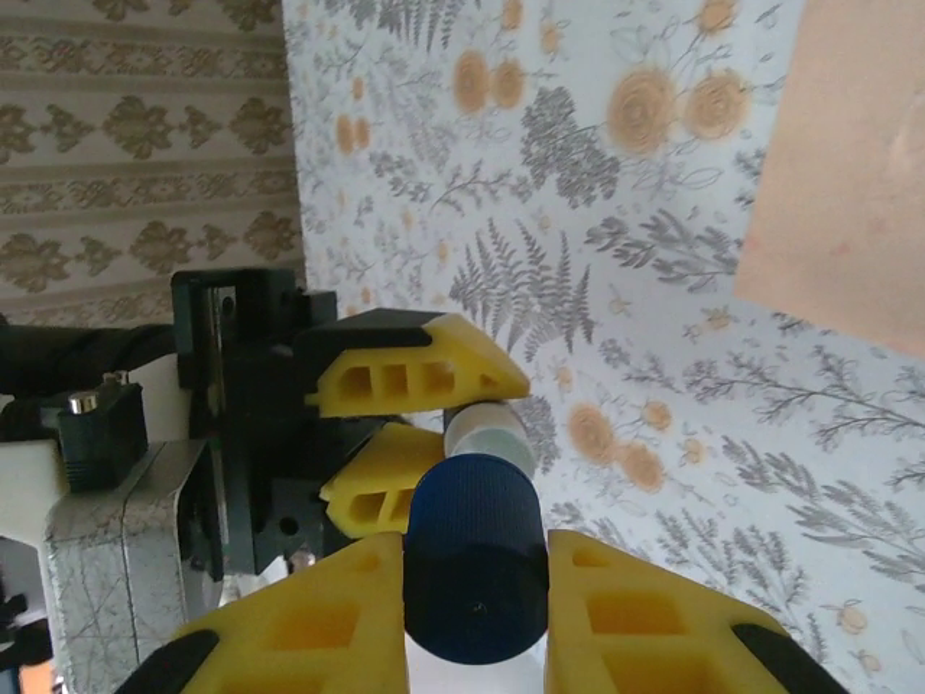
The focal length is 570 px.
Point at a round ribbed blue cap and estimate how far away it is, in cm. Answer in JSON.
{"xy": [477, 570], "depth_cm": 8.2}
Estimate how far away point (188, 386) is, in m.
0.165
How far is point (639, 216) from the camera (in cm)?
29.8
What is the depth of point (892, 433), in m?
0.222
